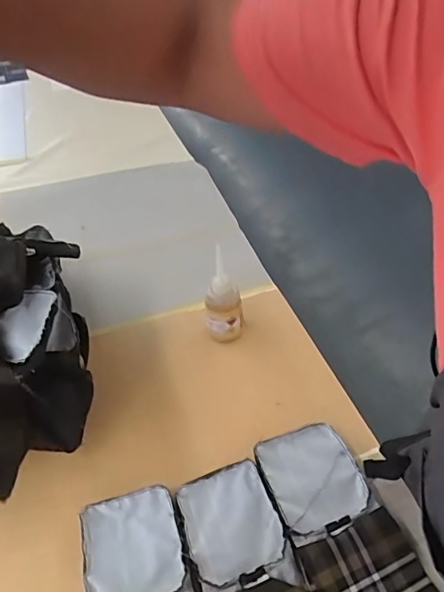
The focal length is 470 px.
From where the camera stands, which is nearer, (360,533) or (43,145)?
(360,533)

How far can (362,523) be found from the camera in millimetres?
552

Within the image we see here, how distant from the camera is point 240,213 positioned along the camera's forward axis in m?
2.428

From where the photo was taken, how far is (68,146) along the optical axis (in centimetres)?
145.3

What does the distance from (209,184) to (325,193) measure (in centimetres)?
123.4

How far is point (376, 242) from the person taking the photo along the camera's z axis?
2.096m

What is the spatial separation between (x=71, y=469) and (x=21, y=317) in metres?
0.216

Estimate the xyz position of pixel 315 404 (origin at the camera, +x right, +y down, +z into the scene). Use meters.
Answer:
(0.140, 0.164, 0.714)

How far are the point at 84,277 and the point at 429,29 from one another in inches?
32.79

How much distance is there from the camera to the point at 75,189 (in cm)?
124.7

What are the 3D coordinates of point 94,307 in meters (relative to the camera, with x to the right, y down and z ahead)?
(-0.261, 0.024, 0.975)

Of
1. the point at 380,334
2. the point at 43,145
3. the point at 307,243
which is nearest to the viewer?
the point at 43,145

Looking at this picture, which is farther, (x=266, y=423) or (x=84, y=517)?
(x=266, y=423)

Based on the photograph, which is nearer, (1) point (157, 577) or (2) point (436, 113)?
(2) point (436, 113)

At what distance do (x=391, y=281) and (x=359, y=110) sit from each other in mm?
1711

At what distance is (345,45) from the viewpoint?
0.268 metres

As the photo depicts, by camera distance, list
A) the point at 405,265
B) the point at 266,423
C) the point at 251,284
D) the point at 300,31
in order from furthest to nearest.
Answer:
the point at 405,265 > the point at 251,284 > the point at 266,423 > the point at 300,31

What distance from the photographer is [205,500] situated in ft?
1.935

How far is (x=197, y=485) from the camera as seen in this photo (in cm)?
60.5

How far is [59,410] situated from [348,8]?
0.555 meters

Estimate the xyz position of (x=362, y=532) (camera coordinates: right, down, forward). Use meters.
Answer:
(0.161, 0.273, 0.546)

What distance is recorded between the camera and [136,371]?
778mm

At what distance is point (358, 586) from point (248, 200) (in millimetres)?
2104
